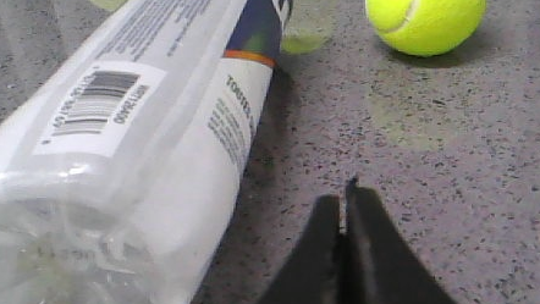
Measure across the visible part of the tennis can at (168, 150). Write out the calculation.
Real span ≈ 6.7 cm
Endpoints: (41, 86), (238, 185)
Apparent span = sqrt((238 - 41)^2 + (185 - 86)^2) = 220 px
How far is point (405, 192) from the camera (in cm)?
23.6
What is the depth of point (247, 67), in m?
0.223
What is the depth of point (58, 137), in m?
0.159
